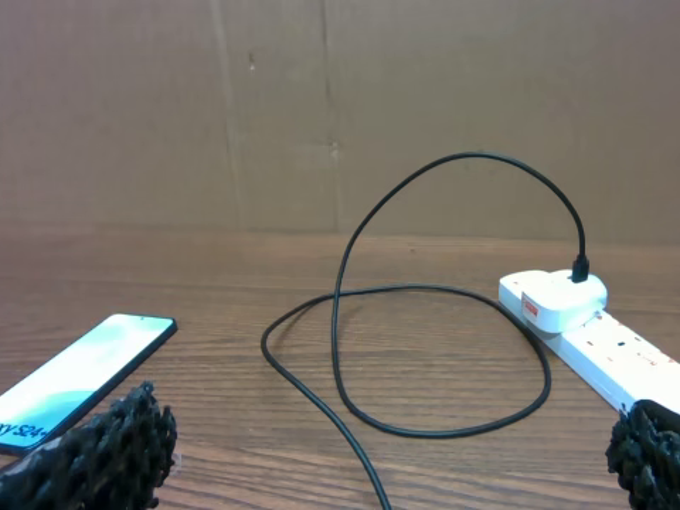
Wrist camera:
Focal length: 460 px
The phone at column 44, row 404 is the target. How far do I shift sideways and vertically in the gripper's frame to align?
left by 274 mm / down by 177 mm
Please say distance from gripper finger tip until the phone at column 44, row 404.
379 mm
